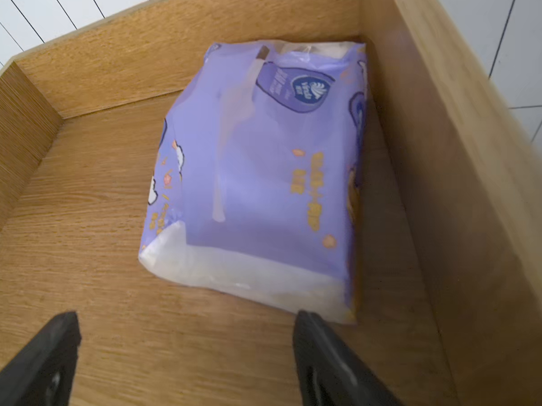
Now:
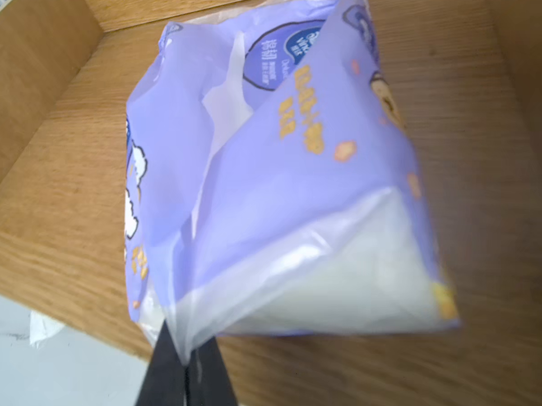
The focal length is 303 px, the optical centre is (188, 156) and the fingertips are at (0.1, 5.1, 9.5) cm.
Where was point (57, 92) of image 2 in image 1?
[19, 187]
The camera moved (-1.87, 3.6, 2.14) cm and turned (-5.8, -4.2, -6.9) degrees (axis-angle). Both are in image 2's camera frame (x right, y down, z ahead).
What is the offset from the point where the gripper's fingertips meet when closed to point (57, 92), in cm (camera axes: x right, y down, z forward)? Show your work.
In image 1: (19, 187)
Lens distortion: small, but non-square pixels can throw off triangulation
Depth ≈ 28.4 cm
Right of the camera ≈ -12.3 cm
Down from the camera ≈ -5.6 cm
Offset = (right, down, depth) − fingertips = (-12.3, -5.6, 28.4) − (0.1, 5.1, 9.5) = (-12.4, -10.7, 18.9) cm
Between the fingers? no
